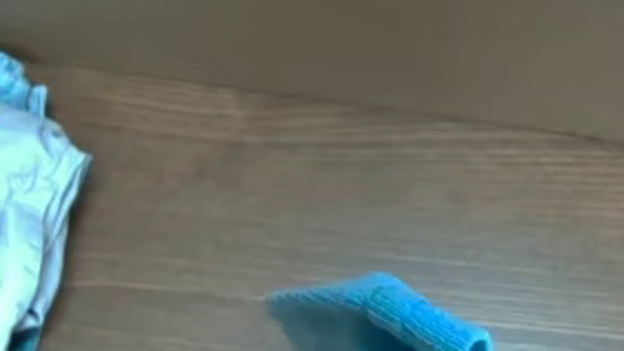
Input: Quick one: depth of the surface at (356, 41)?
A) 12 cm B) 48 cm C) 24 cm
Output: B
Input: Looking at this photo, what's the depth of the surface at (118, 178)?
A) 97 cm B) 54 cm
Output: B
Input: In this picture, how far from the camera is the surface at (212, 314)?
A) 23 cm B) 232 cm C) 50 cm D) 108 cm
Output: C
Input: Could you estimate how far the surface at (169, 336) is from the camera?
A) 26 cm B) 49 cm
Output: B
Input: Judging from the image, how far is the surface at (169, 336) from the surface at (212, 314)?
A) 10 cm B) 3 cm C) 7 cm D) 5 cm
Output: B
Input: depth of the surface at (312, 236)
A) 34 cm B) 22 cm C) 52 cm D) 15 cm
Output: C
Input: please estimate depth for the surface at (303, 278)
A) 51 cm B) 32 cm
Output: A
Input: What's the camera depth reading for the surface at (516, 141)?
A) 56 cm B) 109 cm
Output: A
